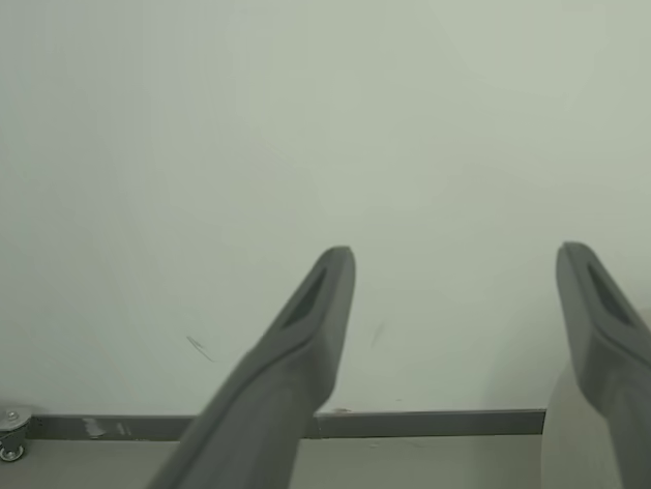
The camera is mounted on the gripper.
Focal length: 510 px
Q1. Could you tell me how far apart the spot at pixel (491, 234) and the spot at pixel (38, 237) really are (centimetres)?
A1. Approximately 61.8 centimetres

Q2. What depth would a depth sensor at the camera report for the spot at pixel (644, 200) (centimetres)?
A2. Approximately 57.6 centimetres

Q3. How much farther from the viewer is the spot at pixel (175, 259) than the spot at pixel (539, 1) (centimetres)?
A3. Approximately 23.2 centimetres

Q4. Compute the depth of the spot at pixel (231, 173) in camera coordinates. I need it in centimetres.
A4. Approximately 69.0 centimetres

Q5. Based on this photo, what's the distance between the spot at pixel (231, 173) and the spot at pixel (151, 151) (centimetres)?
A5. Approximately 10.1 centimetres

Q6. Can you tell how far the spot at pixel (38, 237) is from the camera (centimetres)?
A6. Approximately 79.3 centimetres

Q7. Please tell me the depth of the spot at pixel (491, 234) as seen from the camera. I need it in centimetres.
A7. Approximately 64.2 centimetres

